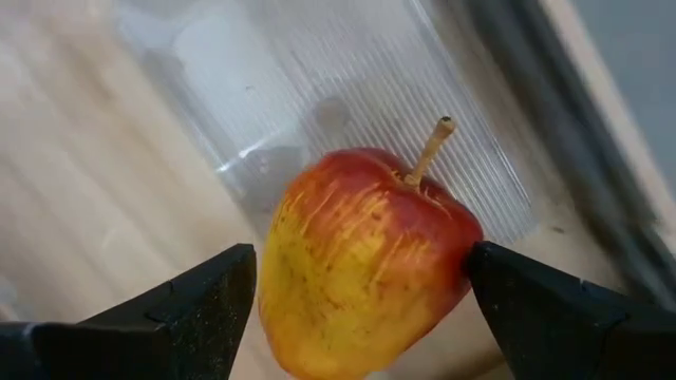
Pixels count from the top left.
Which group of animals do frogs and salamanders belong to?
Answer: Amphibians
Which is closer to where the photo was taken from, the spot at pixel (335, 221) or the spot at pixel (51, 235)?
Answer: the spot at pixel (335, 221)
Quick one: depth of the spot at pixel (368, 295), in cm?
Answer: 8.8 cm
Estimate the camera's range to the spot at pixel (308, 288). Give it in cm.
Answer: 9.3 cm
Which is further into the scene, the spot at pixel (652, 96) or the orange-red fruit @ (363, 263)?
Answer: the spot at pixel (652, 96)
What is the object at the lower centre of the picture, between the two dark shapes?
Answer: A red and yellow apple
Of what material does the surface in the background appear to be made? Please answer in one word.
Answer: Wood
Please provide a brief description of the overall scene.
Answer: A red and yellow apple with a brown stem is positioned between two black gripper fingers. Behind it lies a clear, ridged plastic object on a pale, wood-like surface. A dark, blurred strip runs along the right side of the view.
